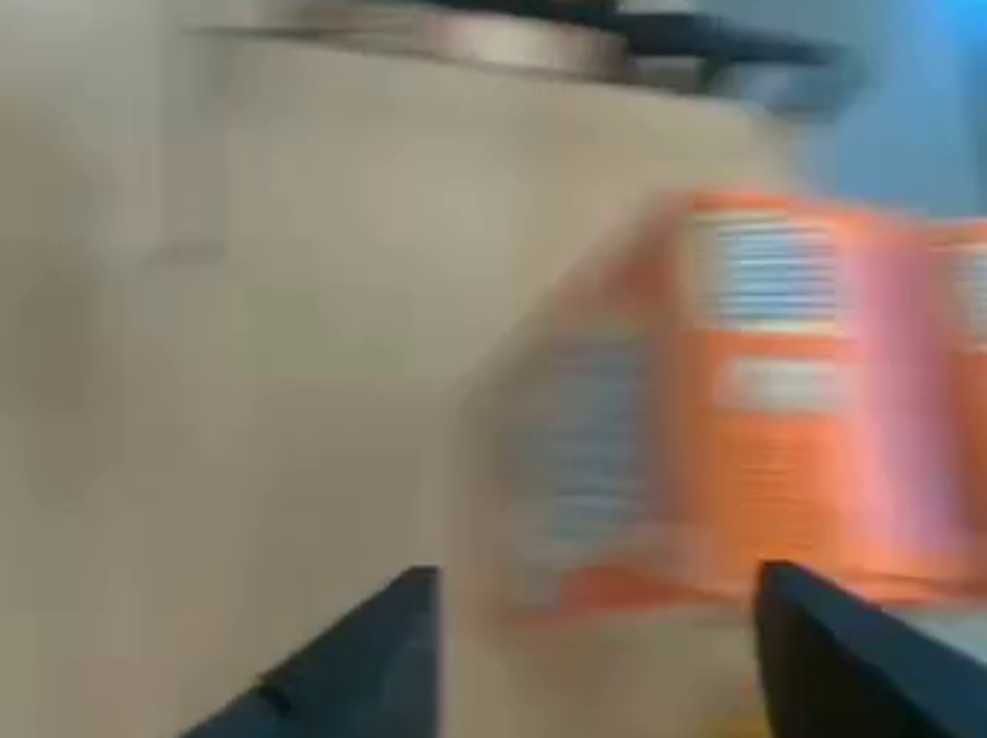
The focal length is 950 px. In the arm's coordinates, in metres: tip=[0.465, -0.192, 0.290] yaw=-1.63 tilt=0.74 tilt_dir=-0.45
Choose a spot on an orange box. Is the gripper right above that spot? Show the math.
Orange box: pixel (719, 423)
Spot straight below the gripper: (305, 704)
Gap right in the image ≈ 0.037 m
Gap up in the image ≈ 0.037 m
Image right, in the arm's axes = (cos(yaw), sin(yaw)) = (cos(-1.63), sin(-1.63)) = (-0.059, -0.998)
Image up, in the arm's axes = (-sin(yaw), cos(yaw)) = (0.998, -0.059)
Move = gap right × image right + gap up × image up = 0.037 × (-0.059, -0.998) + 0.037 × (0.998, -0.059) = (0.035, -0.039) m
New position = tip + move = (0.465, -0.192) + (0.035, -0.039) = (0.500, -0.231) m
Distance to move = √(0.035² + (-0.039)²) = 0.052 m
Lined up (within 0.02 m)? 0.052 ≥ 0.02, so no
